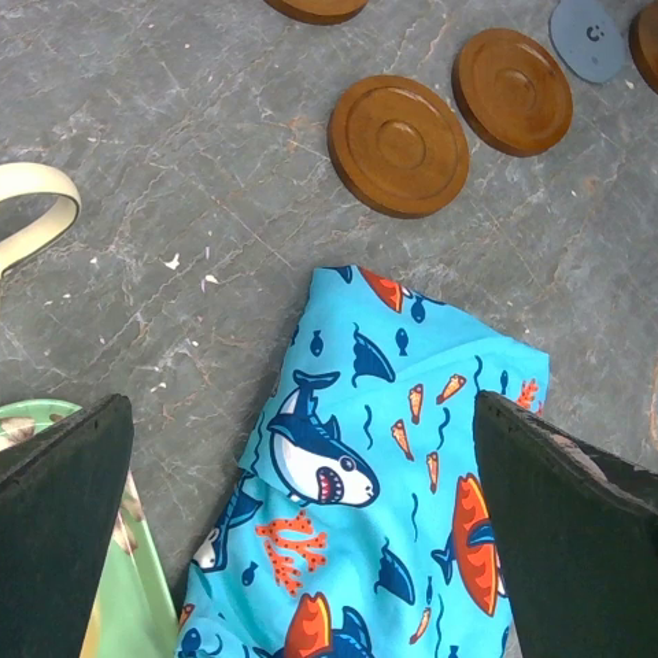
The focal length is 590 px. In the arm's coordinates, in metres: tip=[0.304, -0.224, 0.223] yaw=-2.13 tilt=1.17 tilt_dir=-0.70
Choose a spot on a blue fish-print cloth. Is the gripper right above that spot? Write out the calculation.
Blue fish-print cloth: at (343, 569)
Spot straight below the gripper: (193, 453)
Error right in the picture ≈ 0.081 m
Error up in the picture ≈ -0.064 m
Picture right, in the arm's axes = (cos(yaw), sin(yaw)) = (cos(-2.13), sin(-2.13)) = (-0.531, -0.848)
Picture up, in the arm's axes = (-sin(yaw), cos(yaw)) = (0.848, -0.531)
Move = error right × picture right + error up × picture up = 0.081 × (-0.531, -0.848) + (-0.064) × (0.848, -0.531) = (-0.097, -0.035) m
Target = tip + move = (0.304, -0.224) + (-0.097, -0.035) = (0.207, -0.259) m
Length of the move = √((-0.097)² + (-0.035)²) = 0.103 m
Lined up (within 0.02 m)? 0.103 ≥ 0.02, so no
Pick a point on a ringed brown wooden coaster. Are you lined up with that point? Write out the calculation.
Ringed brown wooden coaster: at (513, 92)
Spot straight below the gripper: (193, 453)
Error right in the picture ≈ 0.243 m
Error up in the picture ≈ 0.288 m
Picture right, in the arm's axes = (cos(yaw), sin(yaw)) = (cos(-2.13), sin(-2.13)) = (-0.531, -0.848)
Picture up, in the arm's axes = (-sin(yaw), cos(yaw)) = (0.848, -0.531)
Move = error right × picture right + error up × picture up = 0.243 × (-0.531, -0.848) + 0.288 × (0.848, -0.531) = (0.115, -0.359) m
Target = tip + move = (0.304, -0.224) + (0.115, -0.359) = (0.419, -0.583) m
Length of the move = √(0.115² + (-0.359)²) = 0.377 m
Lined up (within 0.02 m)? 0.377 ≥ 0.02, so no
